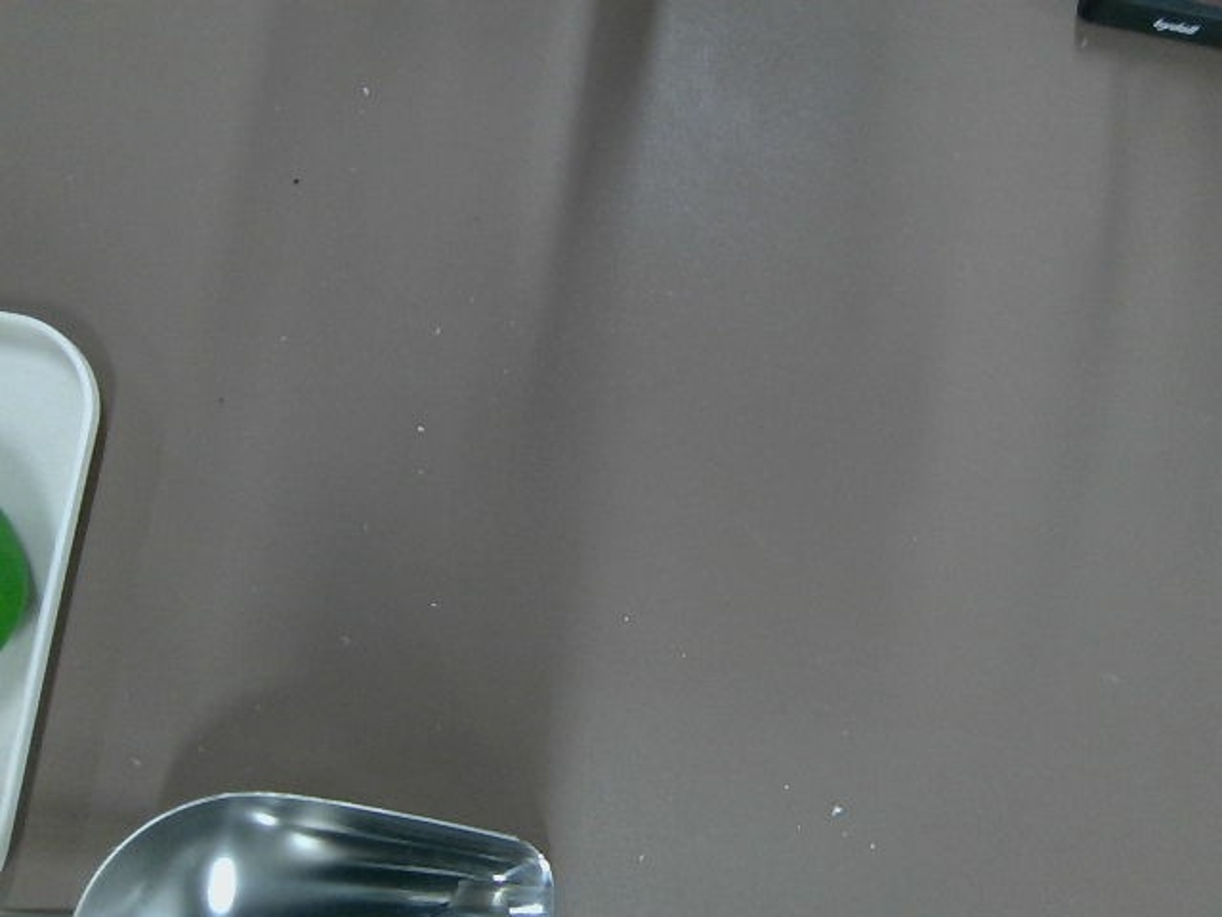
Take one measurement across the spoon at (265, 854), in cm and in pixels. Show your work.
Real size ≈ 13.6 cm
Edges: (109, 854), (541, 854)
Size in the image = 541 - 109 = 432 px
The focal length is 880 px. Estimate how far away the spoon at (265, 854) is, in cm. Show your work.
Distance = focal length * real size / size in the image = 880 * 13.6 / 432 = 27.7 cm
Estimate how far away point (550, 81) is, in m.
0.335
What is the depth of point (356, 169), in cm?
33.3
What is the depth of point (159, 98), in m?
0.336
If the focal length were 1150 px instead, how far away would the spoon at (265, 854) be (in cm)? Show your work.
Distance = focal length * real size / size in the image = 1150 * 13.6 / 432 = 36.2 cm
